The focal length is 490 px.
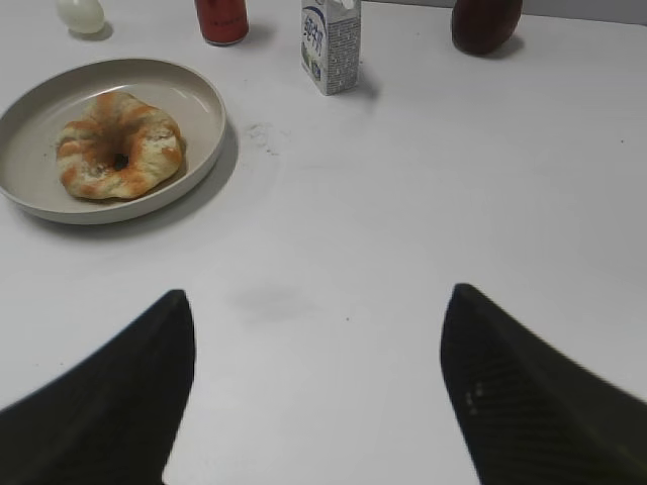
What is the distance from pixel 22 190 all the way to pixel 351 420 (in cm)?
33.5

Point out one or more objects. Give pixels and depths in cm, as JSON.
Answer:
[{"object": "plate", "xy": [207, 101], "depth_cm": 48.5}]

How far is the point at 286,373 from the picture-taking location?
331mm

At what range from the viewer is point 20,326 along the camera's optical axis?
365mm

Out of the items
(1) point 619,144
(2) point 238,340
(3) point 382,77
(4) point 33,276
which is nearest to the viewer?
(2) point 238,340

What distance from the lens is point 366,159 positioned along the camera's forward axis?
1.479ft

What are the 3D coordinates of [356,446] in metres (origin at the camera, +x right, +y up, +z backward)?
(0.018, -0.134, -0.301)

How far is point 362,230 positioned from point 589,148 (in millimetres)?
222

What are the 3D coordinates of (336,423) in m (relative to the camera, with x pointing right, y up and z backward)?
(0.006, -0.124, -0.310)

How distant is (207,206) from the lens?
423 mm

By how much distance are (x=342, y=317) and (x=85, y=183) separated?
9.47 inches

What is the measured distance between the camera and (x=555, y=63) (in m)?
0.528

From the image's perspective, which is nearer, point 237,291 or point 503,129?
point 237,291

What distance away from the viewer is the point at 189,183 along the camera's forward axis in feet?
1.341

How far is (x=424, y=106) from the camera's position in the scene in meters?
0.494

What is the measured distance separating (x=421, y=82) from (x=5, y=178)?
0.400 metres

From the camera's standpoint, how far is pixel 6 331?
0.364 m

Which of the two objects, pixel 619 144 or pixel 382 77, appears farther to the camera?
pixel 382 77
